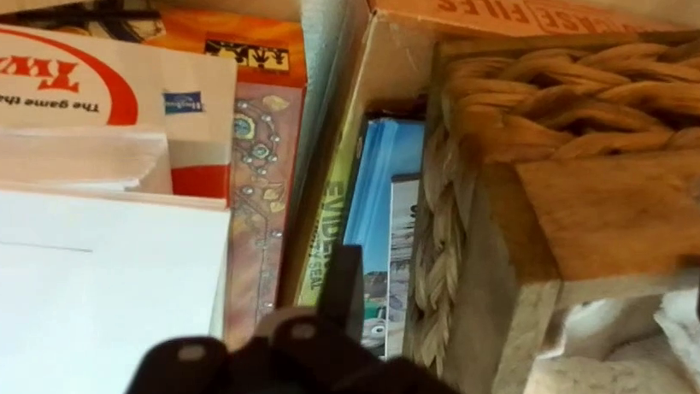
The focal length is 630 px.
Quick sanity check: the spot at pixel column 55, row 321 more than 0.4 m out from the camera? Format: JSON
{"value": false}

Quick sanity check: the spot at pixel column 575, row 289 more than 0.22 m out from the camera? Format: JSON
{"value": false}

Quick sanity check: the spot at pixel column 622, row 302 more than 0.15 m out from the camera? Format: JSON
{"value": true}

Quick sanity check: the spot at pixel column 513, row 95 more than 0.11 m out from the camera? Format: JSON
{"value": true}

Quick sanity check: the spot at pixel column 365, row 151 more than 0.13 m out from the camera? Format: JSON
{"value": true}

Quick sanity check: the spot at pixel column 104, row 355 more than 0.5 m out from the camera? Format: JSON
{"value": false}

